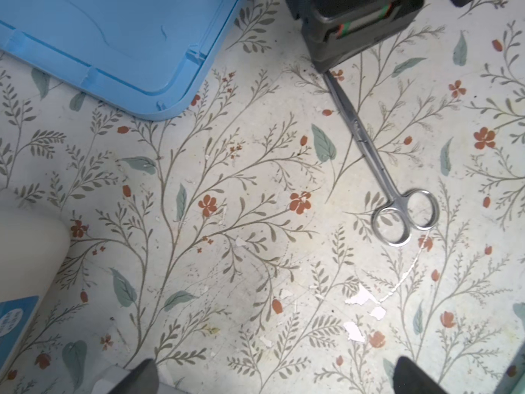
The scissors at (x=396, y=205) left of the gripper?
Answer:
no
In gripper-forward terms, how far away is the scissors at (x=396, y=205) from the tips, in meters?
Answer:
about 0.129 meters
